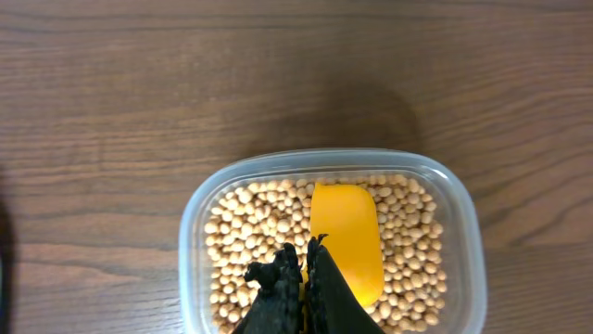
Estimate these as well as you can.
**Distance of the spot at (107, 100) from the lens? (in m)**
0.237 meters

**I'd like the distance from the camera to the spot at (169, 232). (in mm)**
227 millimeters

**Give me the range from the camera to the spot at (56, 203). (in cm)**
22.6 centimeters

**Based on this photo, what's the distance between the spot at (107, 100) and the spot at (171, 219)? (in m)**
0.108 meters

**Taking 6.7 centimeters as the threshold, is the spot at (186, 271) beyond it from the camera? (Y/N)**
Y

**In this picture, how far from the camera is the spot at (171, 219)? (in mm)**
228 millimeters

